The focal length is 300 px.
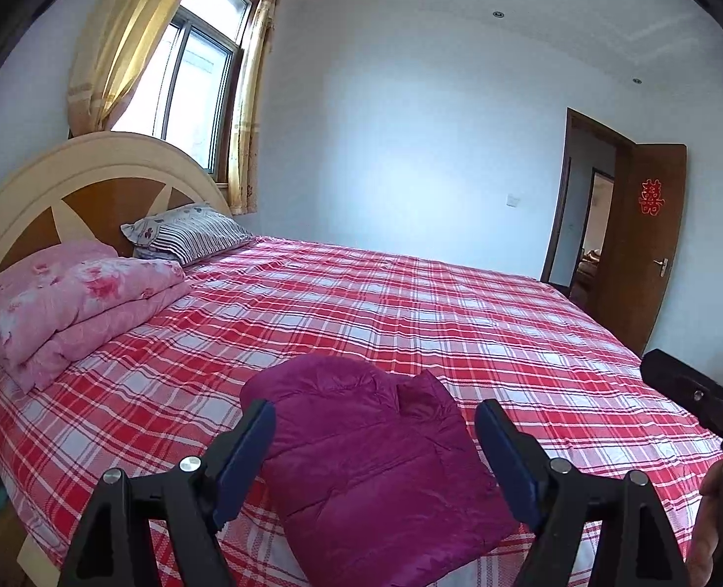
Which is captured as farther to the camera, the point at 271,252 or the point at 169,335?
the point at 271,252

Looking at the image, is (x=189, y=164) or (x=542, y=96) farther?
(x=542, y=96)

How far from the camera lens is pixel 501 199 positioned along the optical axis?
2.19 metres

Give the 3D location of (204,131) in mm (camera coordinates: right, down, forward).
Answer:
(-967, -1015, 1499)

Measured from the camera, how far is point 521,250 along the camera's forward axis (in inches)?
90.53

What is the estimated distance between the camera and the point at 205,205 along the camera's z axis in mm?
1340

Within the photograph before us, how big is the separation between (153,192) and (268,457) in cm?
126.4

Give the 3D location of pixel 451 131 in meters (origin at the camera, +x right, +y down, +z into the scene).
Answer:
(0.685, -1.289, 2.069)

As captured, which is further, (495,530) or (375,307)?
(375,307)

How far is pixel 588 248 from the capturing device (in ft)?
12.04

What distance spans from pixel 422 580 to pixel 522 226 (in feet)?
8.46

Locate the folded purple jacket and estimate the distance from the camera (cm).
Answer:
(371, 470), 24.1 cm

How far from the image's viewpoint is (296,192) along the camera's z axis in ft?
7.64

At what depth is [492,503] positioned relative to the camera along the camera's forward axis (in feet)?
0.72

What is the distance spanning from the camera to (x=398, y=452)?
0.26 metres

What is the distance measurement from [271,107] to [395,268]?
1.90 m

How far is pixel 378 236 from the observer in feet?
7.81

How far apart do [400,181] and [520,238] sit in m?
1.09
